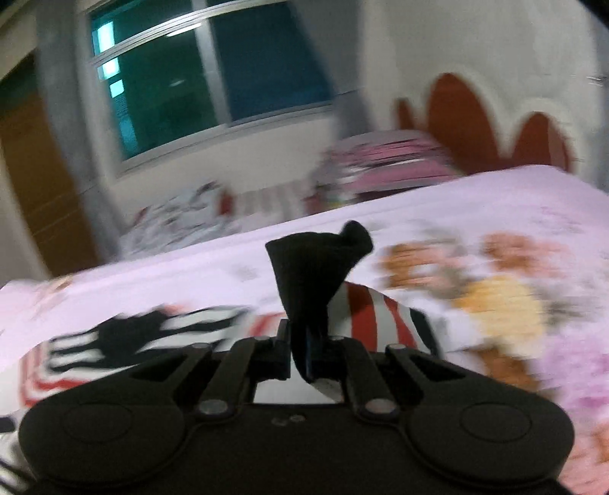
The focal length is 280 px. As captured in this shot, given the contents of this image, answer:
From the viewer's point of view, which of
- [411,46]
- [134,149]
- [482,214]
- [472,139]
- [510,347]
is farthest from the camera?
[134,149]

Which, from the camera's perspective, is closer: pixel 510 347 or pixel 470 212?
pixel 510 347

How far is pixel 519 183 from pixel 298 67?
5.480 ft

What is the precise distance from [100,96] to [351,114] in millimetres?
1822

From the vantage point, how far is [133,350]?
1.097ft

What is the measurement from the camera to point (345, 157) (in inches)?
43.43

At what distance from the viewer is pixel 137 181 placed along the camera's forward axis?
173.9 cm

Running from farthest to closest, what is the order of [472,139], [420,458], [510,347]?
[472,139]
[510,347]
[420,458]

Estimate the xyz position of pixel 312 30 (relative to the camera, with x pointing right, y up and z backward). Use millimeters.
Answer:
(85, 1449, -1367)

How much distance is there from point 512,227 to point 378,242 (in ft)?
0.799

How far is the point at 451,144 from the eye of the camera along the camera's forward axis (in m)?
1.186

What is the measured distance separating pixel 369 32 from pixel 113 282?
6.765 ft

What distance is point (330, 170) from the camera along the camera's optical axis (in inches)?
48.98

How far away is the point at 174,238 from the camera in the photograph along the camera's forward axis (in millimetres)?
1297

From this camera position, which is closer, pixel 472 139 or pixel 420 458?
pixel 420 458

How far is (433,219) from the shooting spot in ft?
1.512

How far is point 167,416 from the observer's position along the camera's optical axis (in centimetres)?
4.9

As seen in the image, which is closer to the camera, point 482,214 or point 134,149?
point 482,214

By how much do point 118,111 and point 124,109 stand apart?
2.04 inches

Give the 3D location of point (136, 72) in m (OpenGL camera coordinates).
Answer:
(-1.135, 1.301, -1.418)

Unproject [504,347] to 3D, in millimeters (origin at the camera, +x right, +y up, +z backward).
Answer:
(212, -91, -225)

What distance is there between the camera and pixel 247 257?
49.1 cm

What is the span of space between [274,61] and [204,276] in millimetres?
1753
